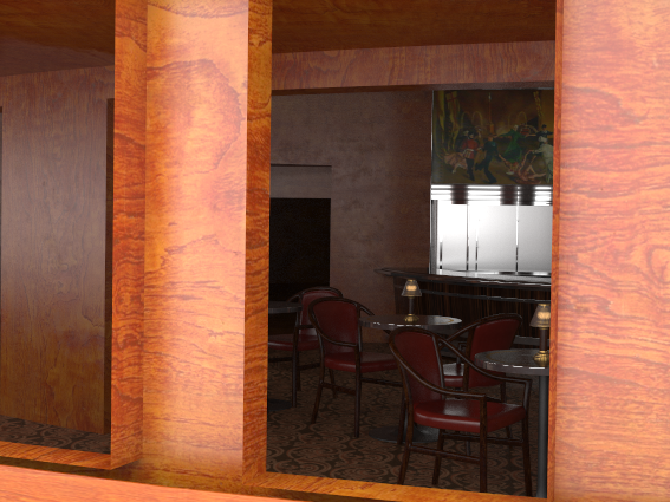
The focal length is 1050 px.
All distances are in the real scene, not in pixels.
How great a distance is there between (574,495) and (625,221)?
74 centimetres

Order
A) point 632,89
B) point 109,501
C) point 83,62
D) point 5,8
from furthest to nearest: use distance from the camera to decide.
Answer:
point 83,62 > point 5,8 > point 109,501 > point 632,89

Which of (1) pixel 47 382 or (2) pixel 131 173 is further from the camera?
(1) pixel 47 382

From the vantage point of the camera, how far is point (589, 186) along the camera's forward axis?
8.98 ft

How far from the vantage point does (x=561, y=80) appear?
275 cm

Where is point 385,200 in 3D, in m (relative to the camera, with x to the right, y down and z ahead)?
(0.71, -0.70, 14.47)

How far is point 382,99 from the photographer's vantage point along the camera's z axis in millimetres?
14429

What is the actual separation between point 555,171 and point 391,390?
5684 mm

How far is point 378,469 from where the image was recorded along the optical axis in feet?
18.5

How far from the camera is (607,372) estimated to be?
2.74m

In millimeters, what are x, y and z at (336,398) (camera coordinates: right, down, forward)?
(11, 1096, 7802)

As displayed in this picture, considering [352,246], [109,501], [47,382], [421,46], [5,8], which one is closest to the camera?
[109,501]

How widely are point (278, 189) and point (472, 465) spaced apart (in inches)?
385

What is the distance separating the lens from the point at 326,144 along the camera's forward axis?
47.7 ft

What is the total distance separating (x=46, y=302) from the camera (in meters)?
6.76

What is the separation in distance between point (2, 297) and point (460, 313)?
22.6 ft

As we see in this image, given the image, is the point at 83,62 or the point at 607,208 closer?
the point at 607,208

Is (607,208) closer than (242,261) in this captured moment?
Yes

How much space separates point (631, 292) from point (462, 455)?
2.22 m

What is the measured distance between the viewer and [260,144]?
2.97 meters

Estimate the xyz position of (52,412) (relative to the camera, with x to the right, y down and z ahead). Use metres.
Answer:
(-1.79, 1.03, 6.75)

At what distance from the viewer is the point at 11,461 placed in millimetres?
3431

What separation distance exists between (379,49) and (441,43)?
1.19 feet
